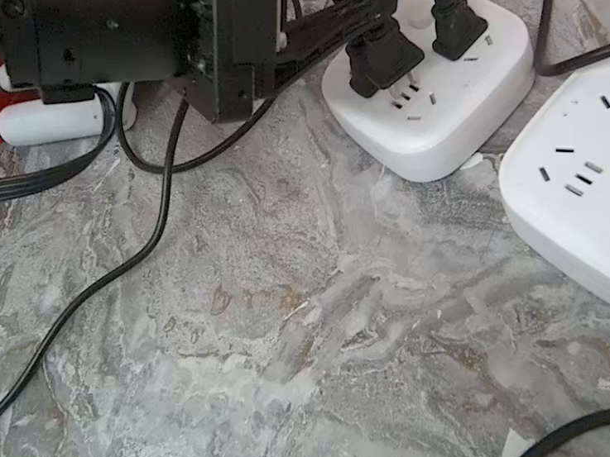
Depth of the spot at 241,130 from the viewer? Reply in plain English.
The estimated depth of the spot at 241,130 from the camera is 37.1 centimetres.
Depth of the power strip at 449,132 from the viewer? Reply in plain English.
The estimated depth of the power strip at 449,132 from the camera is 26.5 centimetres.
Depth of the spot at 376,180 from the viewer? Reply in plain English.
The estimated depth of the spot at 376,180 from the camera is 30.9 centimetres.
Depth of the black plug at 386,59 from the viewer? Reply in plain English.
The estimated depth of the black plug at 386,59 from the camera is 27.2 centimetres.
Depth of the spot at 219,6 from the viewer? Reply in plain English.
The estimated depth of the spot at 219,6 from the camera is 16.9 centimetres.
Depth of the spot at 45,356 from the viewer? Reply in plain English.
The estimated depth of the spot at 45,356 from the camera is 36.8 centimetres.
